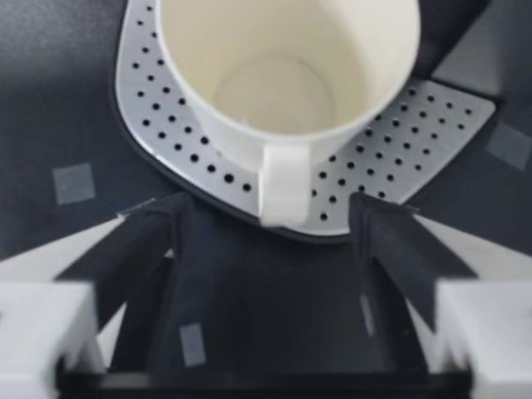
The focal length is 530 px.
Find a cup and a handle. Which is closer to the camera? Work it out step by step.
Cup: pixel (283, 79), depth ≈ 24.4 cm
Handle: pixel (285, 179), depth ≈ 16.2 cm
Depths: 16.2 < 24.4
Answer: handle
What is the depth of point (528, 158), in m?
0.279
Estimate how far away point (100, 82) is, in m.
0.277
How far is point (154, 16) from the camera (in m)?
0.248
